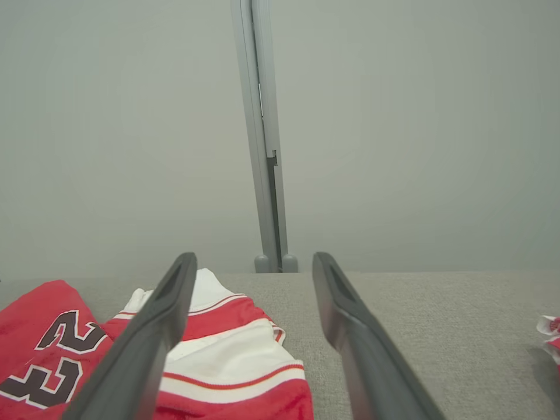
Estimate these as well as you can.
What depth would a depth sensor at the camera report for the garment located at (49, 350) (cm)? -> Approximately 21.8 centimeters.
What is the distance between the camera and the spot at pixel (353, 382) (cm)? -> Approximately 6.8 centimeters.
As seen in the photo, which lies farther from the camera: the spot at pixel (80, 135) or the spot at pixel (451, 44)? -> The spot at pixel (80, 135).
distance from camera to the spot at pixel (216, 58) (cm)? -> Approximately 60.5 centimeters.
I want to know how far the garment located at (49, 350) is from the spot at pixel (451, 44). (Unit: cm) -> Approximately 73.8 centimeters.
